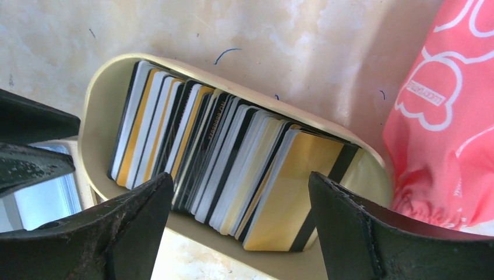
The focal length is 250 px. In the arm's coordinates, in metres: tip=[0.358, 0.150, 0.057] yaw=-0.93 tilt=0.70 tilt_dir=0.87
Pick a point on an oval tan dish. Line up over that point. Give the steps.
Oval tan dish: pixel (96, 117)
Spot straight below the gripper: (241, 174)
Offset right in the image ≈ -0.097 m
Offset up in the image ≈ 0.032 m
Image right, in the arm's axes = (cos(yaw), sin(yaw)) = (cos(-0.93), sin(-0.93)) = (0.598, -0.802)
Image up, in the arm's axes = (-sin(yaw), cos(yaw)) = (0.802, 0.598)
Move = offset right × image right + offset up × image up = -0.097 × (0.598, -0.802) + 0.032 × (0.802, 0.598) = (-0.032, 0.097) m
Goal = tip + move = (0.358, 0.150) + (-0.032, 0.097) = (0.326, 0.247) m
Distance to move = √((-0.032)² + 0.097²) = 0.102 m
Lined up to begin with (within 0.02 m)? 0.102 ≥ 0.02, so no
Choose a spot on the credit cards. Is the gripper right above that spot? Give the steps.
Credit cards: pixel (221, 163)
Spot straight below the gripper: (241, 174)
Offset right in the image ≈ -0.012 m
Offset up in the image ≈ 0.005 m
Image right, in the arm's axes = (cos(yaw), sin(yaw)) = (cos(-0.93), sin(-0.93)) = (0.598, -0.802)
Image up, in the arm's axes = (-sin(yaw), cos(yaw)) = (0.802, 0.598)
Move = offset right × image right + offset up × image up = -0.012 × (0.598, -0.802) + 0.005 × (0.802, 0.598) = (-0.003, 0.013) m
Goal = tip + move = (0.358, 0.150) + (-0.003, 0.013) = (0.355, 0.163) m
Distance to move = √((-0.003)² + 0.013²) = 0.013 m
Lined up (within 0.02 m)? 0.013 < 0.02, so yes
